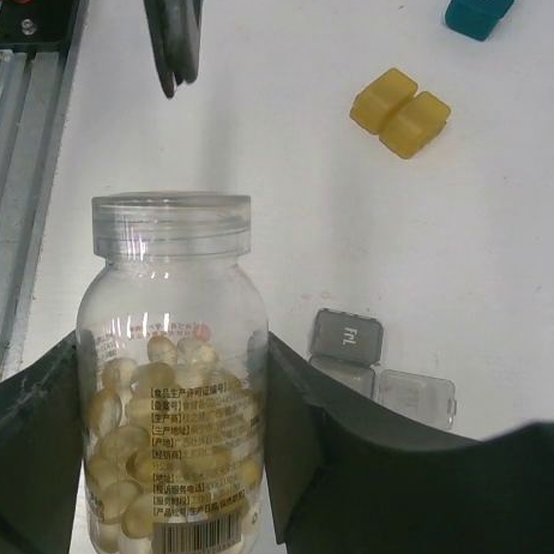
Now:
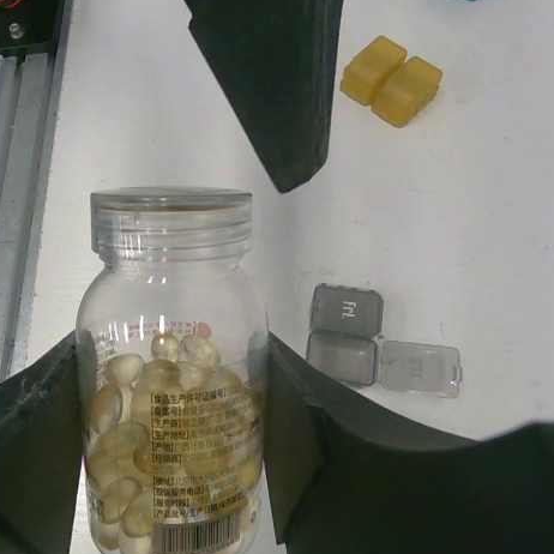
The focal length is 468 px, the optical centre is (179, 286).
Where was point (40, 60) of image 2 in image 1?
[50, 59]
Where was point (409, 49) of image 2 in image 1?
[420, 84]
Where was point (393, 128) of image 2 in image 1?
[399, 159]
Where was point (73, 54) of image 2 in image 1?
[85, 56]
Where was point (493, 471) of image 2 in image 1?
on the gripper
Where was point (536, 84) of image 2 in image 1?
[537, 128]
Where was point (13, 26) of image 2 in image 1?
[26, 22]
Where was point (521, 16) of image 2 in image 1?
[525, 60]
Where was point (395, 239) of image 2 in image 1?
[395, 268]
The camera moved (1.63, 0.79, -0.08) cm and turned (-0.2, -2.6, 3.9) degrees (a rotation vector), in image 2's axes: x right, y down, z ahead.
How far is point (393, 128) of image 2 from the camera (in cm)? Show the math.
Same point in image 1: (399, 159)
Lens distortion: small
With the camera's turn undone = (399, 159) rotated by (0.2, 2.6, -3.9) degrees = (416, 139)
Shift in x = 416 − 393 = 23 px
Pixels from centre = 416 − 179 = 237 px
Depth = (focal length × move right − pixels from centre × move ahead) ÷ shift = (468 × 1.63 − 237 × (-0.08)) ÷ 23 = (762.84 − (-18.96)) ÷ 23 = 781.8 ÷ 23 = 34.0 cm
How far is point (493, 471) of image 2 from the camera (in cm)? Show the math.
Same point in image 1: it moves with the camera, so can't triangulate
Estimated depth ≈ 4.2 cm
